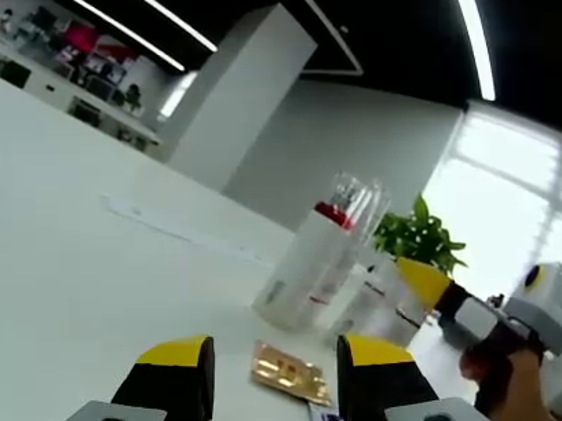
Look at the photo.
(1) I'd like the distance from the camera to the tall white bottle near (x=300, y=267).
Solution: 28.7 centimetres.
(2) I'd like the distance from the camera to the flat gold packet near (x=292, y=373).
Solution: 20.6 centimetres.
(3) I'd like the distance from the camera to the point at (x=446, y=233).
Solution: 89.7 centimetres.
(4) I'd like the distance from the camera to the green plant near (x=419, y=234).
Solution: 89.6 centimetres.
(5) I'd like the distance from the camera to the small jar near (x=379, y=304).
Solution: 28.5 centimetres.
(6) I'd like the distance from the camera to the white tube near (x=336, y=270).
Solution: 29.6 centimetres.
